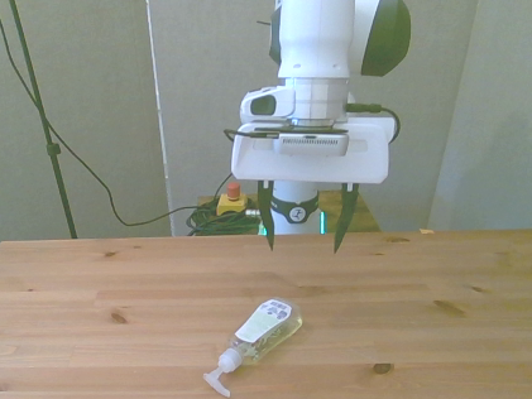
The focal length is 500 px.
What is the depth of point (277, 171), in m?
0.635
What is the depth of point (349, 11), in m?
0.547
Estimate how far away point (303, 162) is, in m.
0.626
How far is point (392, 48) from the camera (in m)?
0.621
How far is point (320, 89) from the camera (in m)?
0.568
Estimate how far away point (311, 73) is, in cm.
56.3
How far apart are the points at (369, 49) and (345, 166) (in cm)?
15.1
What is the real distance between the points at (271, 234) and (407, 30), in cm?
30.5
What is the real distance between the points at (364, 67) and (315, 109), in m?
0.132
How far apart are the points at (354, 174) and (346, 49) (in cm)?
14.4
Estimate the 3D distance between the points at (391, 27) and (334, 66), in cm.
11.6
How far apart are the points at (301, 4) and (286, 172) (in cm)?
18.8
